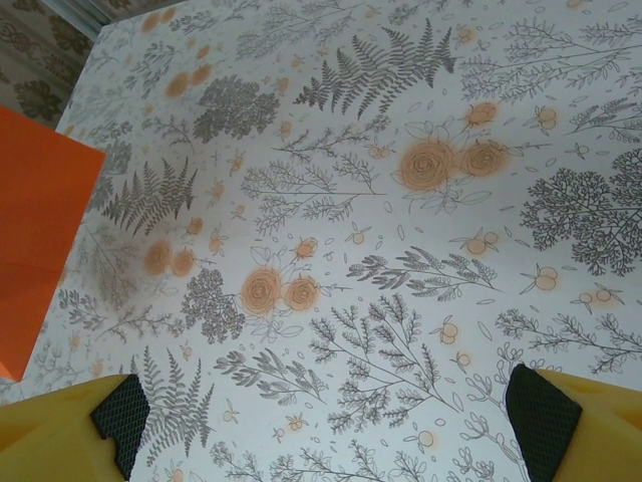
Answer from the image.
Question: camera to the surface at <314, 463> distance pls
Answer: 0.273 meters.

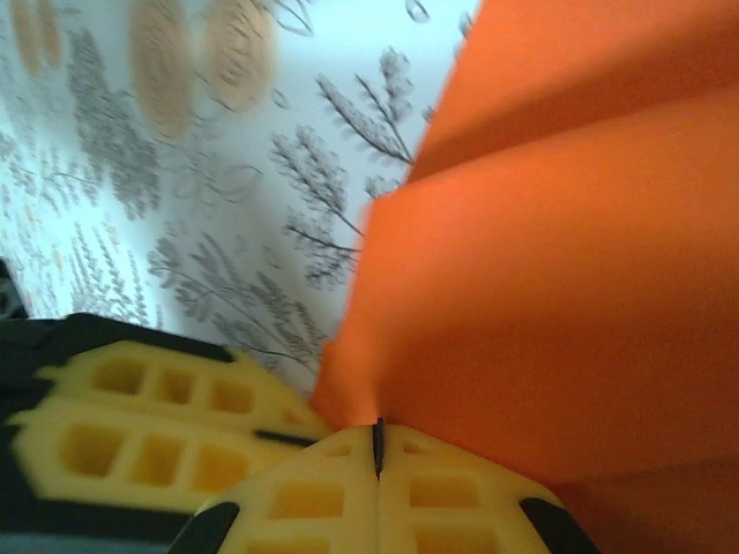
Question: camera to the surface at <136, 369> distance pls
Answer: 0.101 meters.

